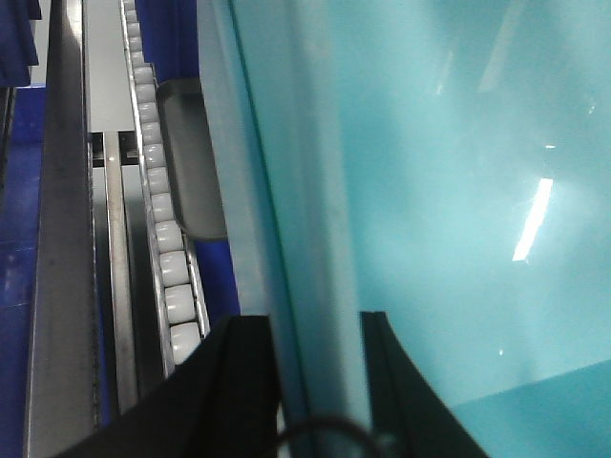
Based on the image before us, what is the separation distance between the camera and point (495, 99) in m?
0.217

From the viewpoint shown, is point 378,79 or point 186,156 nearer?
point 378,79

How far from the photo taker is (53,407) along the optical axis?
293 millimetres

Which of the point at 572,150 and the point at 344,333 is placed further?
the point at 572,150

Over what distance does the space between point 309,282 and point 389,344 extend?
0.083 feet

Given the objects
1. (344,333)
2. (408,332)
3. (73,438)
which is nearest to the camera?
(344,333)

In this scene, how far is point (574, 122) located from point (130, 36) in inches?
23.54

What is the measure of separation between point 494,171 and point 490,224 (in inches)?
0.96

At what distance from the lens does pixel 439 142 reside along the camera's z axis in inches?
8.44

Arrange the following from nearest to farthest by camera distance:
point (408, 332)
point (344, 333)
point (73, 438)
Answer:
point (344, 333), point (408, 332), point (73, 438)

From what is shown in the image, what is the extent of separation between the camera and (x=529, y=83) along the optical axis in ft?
0.718

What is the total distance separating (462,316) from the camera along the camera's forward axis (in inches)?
8.29

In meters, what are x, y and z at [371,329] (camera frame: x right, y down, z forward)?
(0.016, 0.025, 0.097)

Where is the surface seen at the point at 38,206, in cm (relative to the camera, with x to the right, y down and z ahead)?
(-21.9, -0.1, 40.8)

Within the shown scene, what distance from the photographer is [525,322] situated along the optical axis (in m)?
0.215

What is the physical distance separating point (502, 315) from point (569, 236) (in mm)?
49

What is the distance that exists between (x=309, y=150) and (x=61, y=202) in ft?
1.281

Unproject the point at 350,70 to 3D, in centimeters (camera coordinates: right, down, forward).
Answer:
(2.5, -6.2, 21.2)

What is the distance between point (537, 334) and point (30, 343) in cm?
30.9

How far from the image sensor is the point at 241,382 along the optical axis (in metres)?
0.084

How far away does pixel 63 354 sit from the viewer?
32.0 centimetres

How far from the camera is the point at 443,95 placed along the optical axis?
21.6 cm

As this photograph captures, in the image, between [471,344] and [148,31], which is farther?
[148,31]
